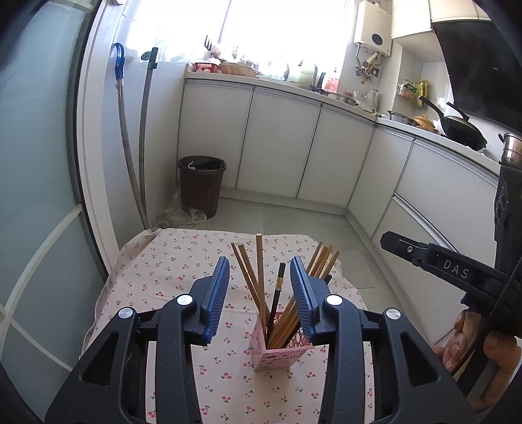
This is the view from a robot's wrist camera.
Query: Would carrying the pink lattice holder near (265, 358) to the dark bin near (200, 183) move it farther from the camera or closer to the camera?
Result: farther
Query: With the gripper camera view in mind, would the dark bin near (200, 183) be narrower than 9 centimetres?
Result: no
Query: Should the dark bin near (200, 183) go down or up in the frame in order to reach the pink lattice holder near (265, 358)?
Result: down
